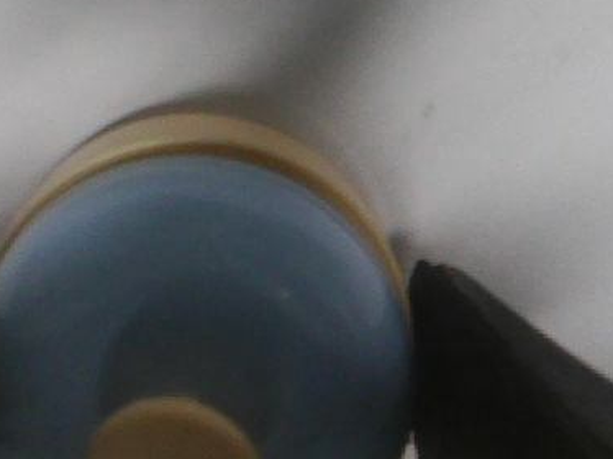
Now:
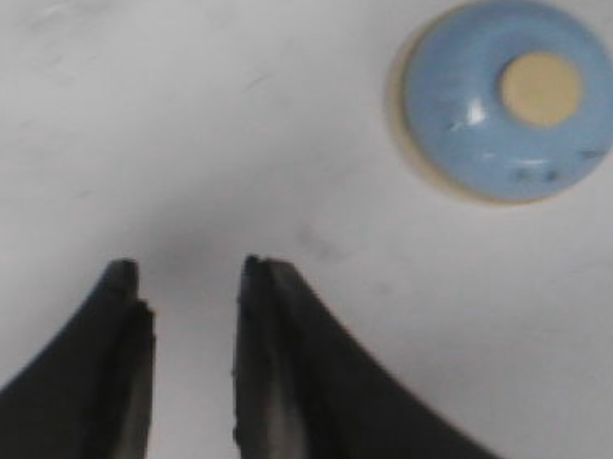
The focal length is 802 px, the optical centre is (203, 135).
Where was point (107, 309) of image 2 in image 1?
on the gripper
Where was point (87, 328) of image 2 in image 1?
on the gripper
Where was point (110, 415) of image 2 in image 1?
on the gripper
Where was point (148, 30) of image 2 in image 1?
out of view
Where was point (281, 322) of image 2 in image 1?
on the gripper
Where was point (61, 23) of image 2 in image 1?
out of view
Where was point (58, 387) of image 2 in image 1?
on the gripper
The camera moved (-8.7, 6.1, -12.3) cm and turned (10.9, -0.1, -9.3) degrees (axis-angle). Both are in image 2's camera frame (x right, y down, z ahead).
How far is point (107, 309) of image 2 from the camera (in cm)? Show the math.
Same point in image 1: it moves with the camera, so can't triangulate
Depth: about 10.4 cm
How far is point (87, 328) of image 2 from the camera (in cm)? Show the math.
Same point in image 1: it moves with the camera, so can't triangulate
Depth: about 9.9 cm
